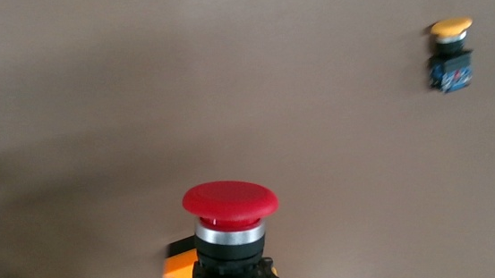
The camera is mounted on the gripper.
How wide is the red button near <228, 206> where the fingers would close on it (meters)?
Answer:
0.037
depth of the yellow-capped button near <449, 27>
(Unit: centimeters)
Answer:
38.2
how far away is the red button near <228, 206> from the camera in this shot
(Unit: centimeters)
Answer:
13.1
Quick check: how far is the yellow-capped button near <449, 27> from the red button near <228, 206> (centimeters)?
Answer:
38.5
